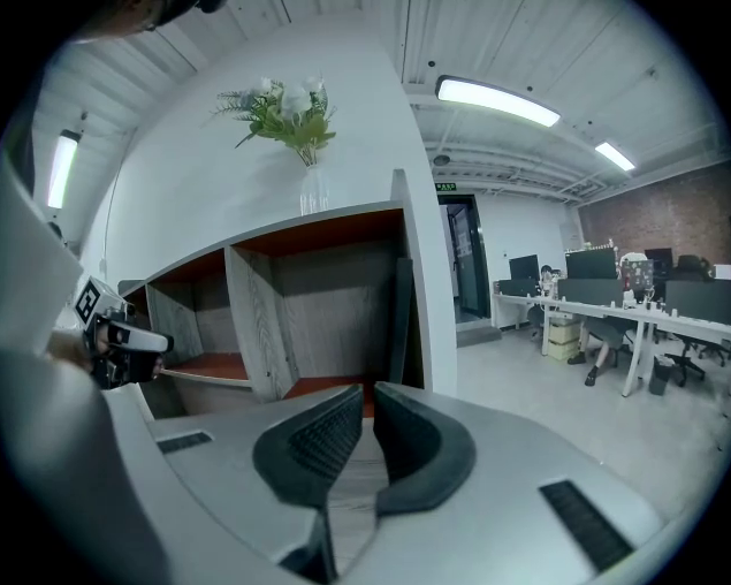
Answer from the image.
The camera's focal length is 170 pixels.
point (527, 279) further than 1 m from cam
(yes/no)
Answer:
yes
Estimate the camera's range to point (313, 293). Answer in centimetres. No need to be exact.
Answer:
33 cm
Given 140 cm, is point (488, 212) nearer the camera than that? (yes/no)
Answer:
no
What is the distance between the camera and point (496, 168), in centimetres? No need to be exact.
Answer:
202 cm
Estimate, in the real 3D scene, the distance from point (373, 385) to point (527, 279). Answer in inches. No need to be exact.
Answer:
109 in
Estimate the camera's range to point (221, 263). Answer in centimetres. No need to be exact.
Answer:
28 cm
